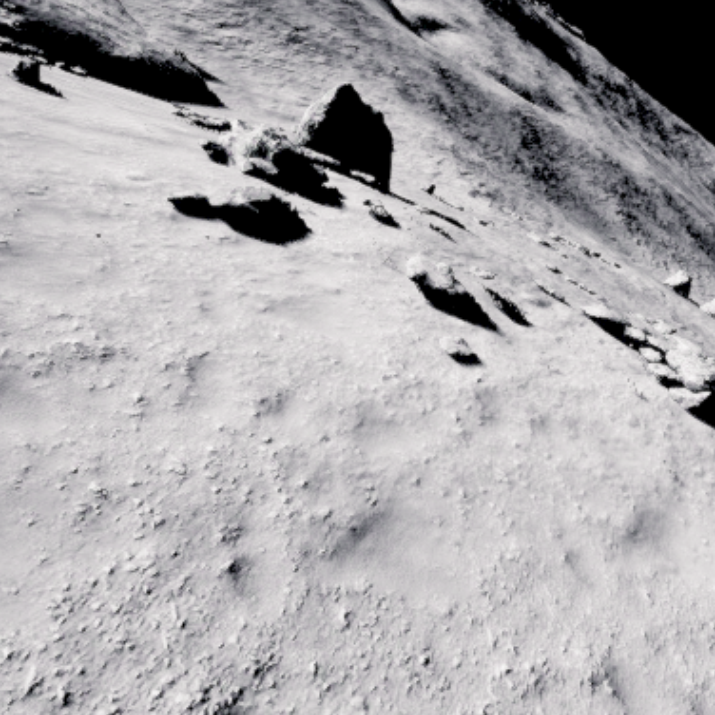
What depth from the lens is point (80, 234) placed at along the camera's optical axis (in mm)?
9052

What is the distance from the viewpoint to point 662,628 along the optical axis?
727cm

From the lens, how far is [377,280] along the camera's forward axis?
441 inches

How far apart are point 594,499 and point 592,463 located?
714 mm

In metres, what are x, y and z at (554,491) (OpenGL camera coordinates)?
(2.70, -1.82, -8.28)

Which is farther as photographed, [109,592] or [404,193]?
[404,193]

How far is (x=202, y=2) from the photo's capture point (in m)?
49.5

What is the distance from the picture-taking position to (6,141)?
411 inches

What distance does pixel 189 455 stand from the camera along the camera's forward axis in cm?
656

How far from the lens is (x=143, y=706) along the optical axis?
184 inches

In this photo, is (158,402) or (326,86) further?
(326,86)

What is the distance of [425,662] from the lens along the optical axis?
579cm

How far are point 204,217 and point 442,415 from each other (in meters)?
5.67

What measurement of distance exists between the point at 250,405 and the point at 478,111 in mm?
78442

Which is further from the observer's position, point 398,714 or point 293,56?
point 293,56

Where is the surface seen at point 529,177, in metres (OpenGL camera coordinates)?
(19.82, 20.71, -68.98)

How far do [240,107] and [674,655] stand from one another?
32310 mm

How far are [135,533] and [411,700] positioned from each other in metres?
2.92

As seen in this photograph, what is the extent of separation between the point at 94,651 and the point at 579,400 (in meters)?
7.96

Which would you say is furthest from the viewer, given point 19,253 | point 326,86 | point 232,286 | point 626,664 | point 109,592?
point 326,86

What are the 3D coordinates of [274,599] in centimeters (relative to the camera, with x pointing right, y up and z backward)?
(-75, -223, -567)

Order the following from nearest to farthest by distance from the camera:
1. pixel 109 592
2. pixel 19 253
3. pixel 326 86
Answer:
1. pixel 109 592
2. pixel 19 253
3. pixel 326 86

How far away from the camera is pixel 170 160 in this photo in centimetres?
1252
